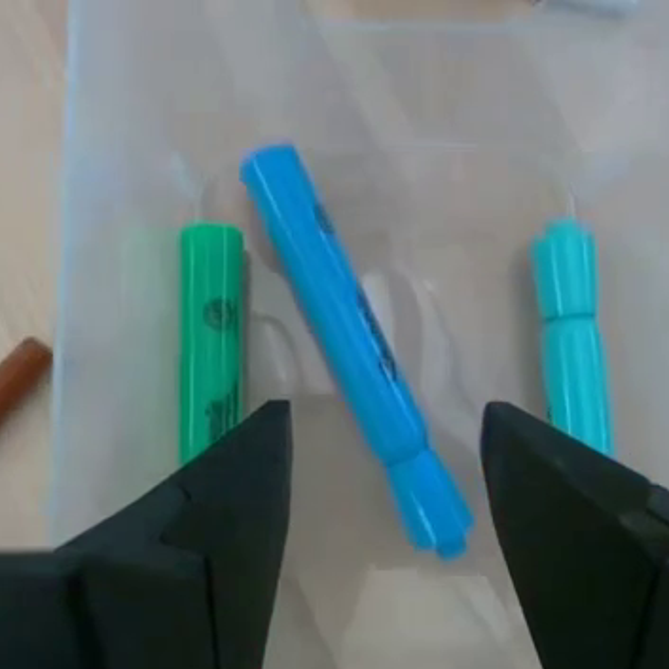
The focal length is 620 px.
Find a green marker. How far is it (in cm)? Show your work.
Location: (211, 342)
Edges: (181, 343), (244, 344)
Span in the image = sqrt((244 - 181)^2 + (344 - 343)^2) = 63 px
Physical span ≈ 1.7 cm
Depth = focal length * physical span / span in the image = 620 * 1.7 / 63 = 16.7 cm
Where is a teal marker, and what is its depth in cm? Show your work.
Location: (575, 332)
Edges: (540, 341), (599, 336)
Span in the image = sqrt((599 - 540)^2 + (341 - 336)^2) = 59 px
Physical span ≈ 1.5 cm
Depth = focal length * physical span / span in the image = 620 * 1.5 / 59 = 15.8 cm
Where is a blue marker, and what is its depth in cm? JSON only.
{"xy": [336, 332], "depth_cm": 16.0}
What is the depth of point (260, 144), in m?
0.192
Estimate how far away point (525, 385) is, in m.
0.181
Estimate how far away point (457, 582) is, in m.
0.173
